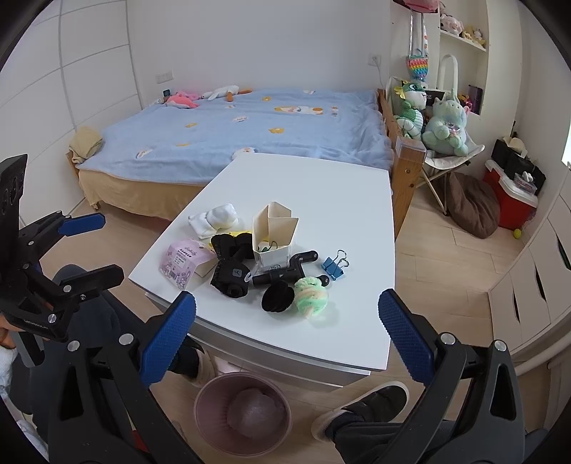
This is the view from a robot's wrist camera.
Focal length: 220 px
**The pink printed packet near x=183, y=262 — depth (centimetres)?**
Along the camera's viewing axis, the pink printed packet near x=183, y=262 is 25 centimetres out.

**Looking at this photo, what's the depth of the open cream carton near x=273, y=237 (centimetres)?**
The z-distance from the camera to the open cream carton near x=273, y=237 is 24 centimetres.

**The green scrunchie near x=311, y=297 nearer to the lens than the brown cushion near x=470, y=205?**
yep

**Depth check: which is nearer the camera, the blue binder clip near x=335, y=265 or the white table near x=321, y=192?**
Of the two, the blue binder clip near x=335, y=265 and the white table near x=321, y=192, the one nearest the camera is the blue binder clip.

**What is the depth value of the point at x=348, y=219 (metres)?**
Looking through the camera, the point at x=348, y=219 is about 0.32 metres away.

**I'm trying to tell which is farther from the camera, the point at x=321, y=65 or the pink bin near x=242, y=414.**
When the point at x=321, y=65 and the pink bin near x=242, y=414 are compared by camera distance, the farther is the point at x=321, y=65.

